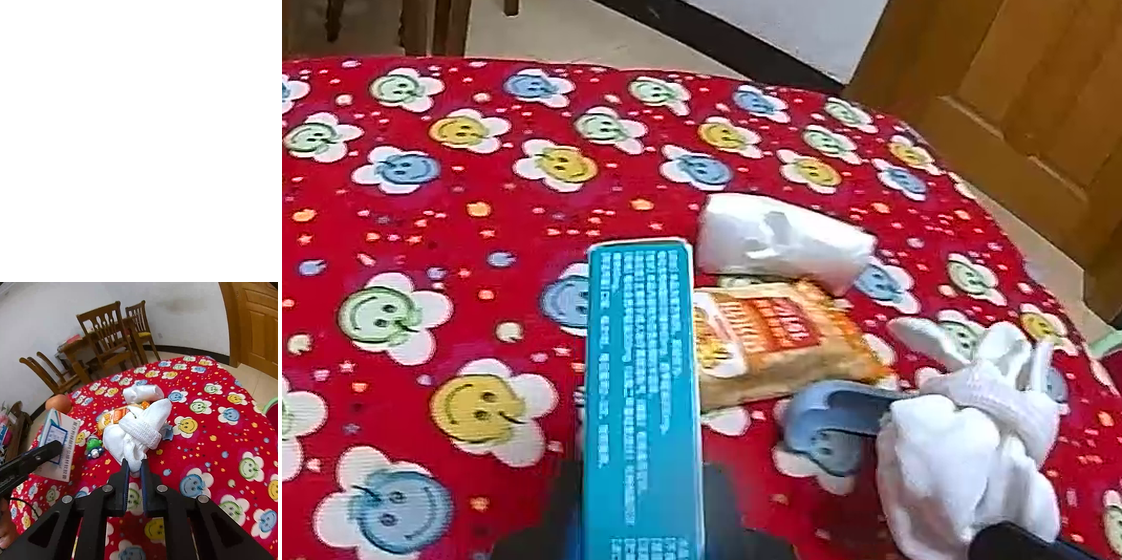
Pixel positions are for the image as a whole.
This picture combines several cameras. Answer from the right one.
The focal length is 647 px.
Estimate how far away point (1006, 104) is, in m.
1.56
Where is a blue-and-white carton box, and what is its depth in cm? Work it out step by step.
Location: (641, 481)
Edge pixels: (584, 491), (700, 491)
Span in pixels = 700 − 584 = 116 px
Actual span ≈ 1.8 cm
Distance from the camera = focal length × actual span / span in pixels = 647 × 1.8 / 116 = 10.0 cm
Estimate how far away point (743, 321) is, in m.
0.22
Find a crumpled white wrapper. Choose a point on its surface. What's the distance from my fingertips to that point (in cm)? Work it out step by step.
Where the fingertips would meet: pixel (651, 483), depth ≈ 13.1 cm
Crumpled white wrapper: pixel (780, 240), depth ≈ 25.6 cm
Forward = object depth − fingertip depth = 25.6 − 13.1 = 12.5 cm
Right of the fingertips ≈ 5.2 cm
Down from the fingertips ≈ -6.5 cm
Straight-line distance = √(forward² + right² + down²) = √(12.5² + 5.2² + (-6.5)²) = 15.0 cm
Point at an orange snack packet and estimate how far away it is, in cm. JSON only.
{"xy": [780, 340], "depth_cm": 21.7}
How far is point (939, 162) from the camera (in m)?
0.42
